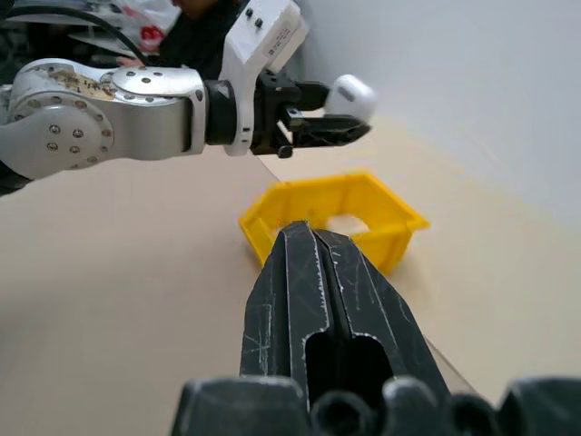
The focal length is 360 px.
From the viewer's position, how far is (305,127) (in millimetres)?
288

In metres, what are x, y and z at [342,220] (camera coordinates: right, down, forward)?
(0.071, 0.004, 0.453)

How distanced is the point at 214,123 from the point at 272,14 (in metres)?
0.084

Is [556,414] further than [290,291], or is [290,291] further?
[290,291]

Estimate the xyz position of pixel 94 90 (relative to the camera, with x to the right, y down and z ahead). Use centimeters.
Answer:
(-11.9, -7.9, 22.1)

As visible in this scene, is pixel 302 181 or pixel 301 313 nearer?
pixel 301 313

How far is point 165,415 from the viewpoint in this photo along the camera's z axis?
268 mm

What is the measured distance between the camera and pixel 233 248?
426 millimetres

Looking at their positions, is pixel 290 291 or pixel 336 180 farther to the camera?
pixel 336 180

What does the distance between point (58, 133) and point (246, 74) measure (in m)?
0.125

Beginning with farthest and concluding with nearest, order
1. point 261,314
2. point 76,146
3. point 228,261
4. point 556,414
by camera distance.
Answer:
point 228,261 > point 76,146 > point 261,314 > point 556,414

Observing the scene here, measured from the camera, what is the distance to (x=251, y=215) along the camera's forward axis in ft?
1.274

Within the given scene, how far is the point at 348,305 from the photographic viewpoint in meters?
0.063

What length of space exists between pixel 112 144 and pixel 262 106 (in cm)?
11.2

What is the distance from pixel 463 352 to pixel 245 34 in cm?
34.6

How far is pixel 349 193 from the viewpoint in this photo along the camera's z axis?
17.54 inches

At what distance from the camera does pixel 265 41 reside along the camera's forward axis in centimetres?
23.6

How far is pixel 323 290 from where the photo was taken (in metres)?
0.065

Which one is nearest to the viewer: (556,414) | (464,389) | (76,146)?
(556,414)

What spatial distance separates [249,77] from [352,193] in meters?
0.233

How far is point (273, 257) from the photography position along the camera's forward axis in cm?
7.5

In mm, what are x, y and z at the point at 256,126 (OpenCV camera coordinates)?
(-24, -72, 285)

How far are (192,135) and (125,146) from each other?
46 mm
